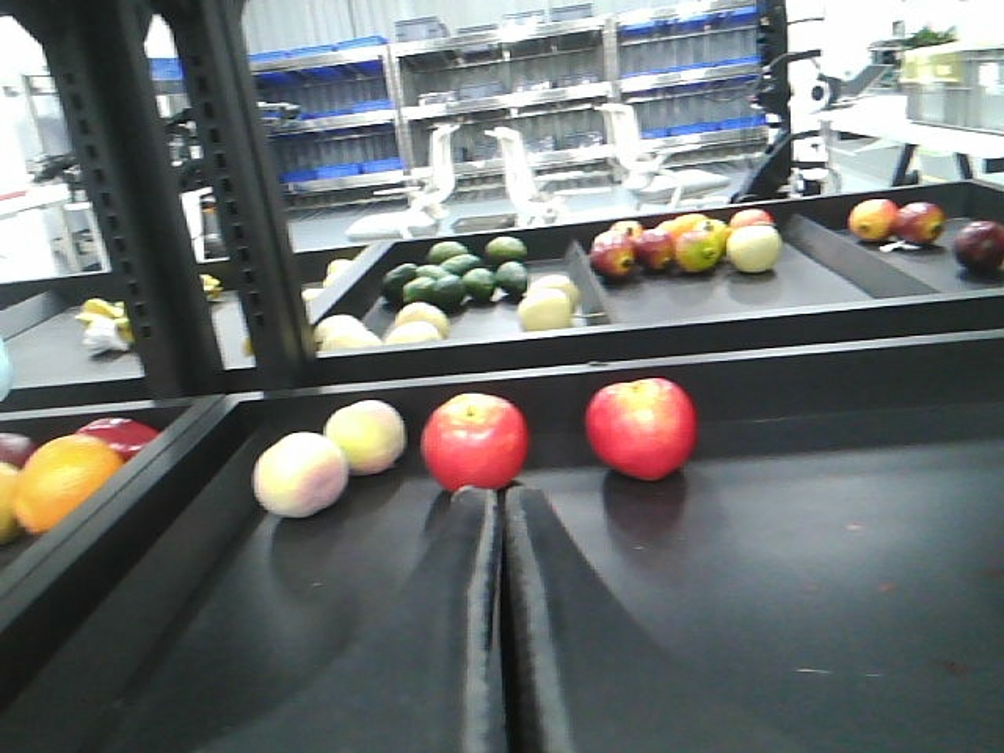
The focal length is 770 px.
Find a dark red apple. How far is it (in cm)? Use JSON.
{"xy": [978, 247], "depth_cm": 112.3}
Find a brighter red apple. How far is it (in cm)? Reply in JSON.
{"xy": [643, 419], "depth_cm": 68.0}
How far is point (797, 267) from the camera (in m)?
1.318
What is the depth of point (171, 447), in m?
0.755
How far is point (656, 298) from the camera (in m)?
1.233
